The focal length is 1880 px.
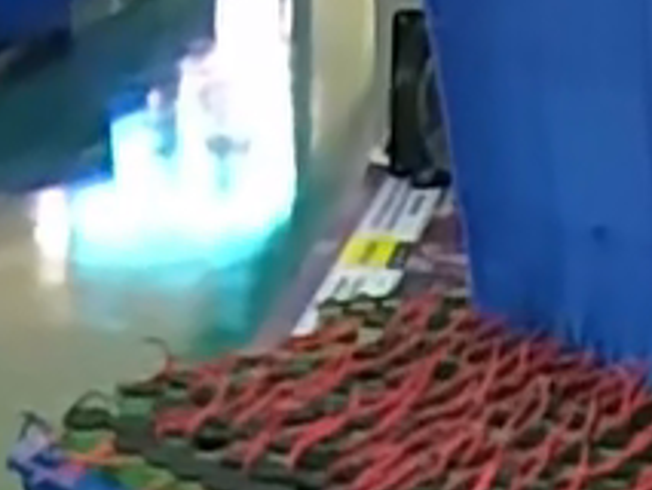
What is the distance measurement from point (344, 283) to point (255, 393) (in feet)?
1.191

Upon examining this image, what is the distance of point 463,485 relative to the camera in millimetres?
637

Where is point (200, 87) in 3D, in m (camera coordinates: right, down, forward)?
(-0.188, -0.238, 2.894)

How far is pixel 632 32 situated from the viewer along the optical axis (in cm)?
67.6

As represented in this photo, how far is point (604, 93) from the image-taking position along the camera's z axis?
28.17 inches

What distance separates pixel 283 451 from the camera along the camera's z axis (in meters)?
0.669

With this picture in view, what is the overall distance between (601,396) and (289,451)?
12.0 cm

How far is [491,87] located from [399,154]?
624 millimetres

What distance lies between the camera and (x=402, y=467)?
649 mm

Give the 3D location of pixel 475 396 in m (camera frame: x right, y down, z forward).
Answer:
(0.056, 0.057, 0.706)

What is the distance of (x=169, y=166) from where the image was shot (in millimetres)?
2965

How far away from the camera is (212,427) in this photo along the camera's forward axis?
69.0 centimetres

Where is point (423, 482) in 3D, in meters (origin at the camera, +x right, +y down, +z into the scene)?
(0.033, 0.081, 0.642)

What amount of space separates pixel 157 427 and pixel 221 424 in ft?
0.076

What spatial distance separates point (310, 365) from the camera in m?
0.744

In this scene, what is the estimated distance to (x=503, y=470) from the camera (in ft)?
2.101
